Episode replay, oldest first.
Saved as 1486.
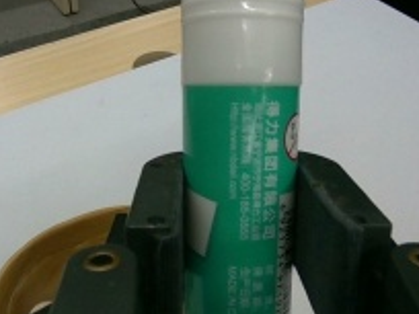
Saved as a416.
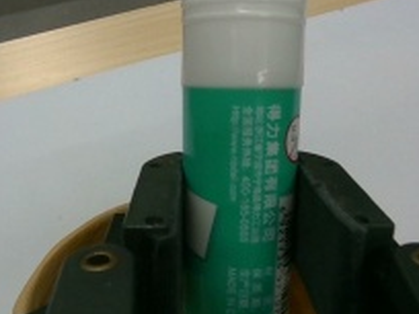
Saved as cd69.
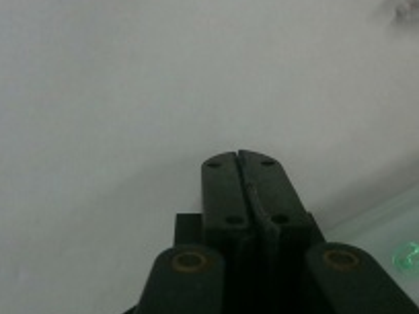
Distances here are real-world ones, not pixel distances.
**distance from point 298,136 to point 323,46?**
2.5 centimetres.

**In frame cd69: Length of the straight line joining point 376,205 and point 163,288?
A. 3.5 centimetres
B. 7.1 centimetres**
B. 7.1 centimetres

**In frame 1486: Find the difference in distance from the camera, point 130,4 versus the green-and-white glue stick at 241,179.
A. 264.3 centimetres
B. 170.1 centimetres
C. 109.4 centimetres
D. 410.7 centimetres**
B. 170.1 centimetres

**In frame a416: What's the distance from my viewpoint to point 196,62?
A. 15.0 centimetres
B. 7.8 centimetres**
B. 7.8 centimetres

